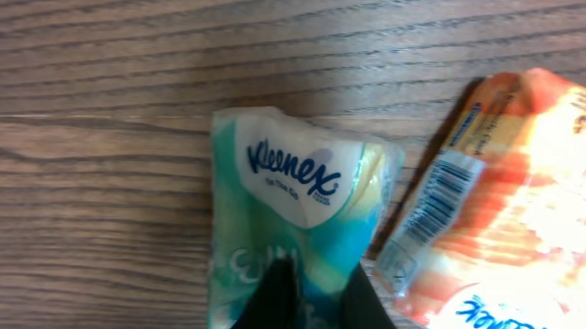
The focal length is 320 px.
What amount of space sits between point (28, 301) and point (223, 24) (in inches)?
4.94

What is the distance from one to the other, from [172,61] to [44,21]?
1.69 inches

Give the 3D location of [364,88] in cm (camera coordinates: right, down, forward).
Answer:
(2.3, -2.4, 10.2)

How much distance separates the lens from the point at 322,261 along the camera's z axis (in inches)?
2.86

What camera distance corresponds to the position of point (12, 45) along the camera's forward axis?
105mm

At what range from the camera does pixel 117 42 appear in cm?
10.3

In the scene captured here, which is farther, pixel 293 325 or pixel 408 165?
pixel 408 165

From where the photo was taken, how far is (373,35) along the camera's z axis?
99 mm

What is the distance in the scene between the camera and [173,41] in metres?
0.102

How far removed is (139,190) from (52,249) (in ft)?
0.136

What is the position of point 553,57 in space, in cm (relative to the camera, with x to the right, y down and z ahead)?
(8.1, -3.3, 9.7)

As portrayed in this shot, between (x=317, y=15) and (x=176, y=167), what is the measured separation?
6.8 centimetres

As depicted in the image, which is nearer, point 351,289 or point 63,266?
point 351,289

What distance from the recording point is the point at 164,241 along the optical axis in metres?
0.114

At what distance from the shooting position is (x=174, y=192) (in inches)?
4.36

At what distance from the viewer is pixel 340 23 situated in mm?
98

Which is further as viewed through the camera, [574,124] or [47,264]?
[47,264]

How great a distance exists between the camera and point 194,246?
0.374 feet

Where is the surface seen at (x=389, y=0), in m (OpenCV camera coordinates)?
(0.030, -0.050, 0.097)

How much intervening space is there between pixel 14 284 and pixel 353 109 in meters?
0.140

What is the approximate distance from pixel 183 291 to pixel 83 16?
99 millimetres
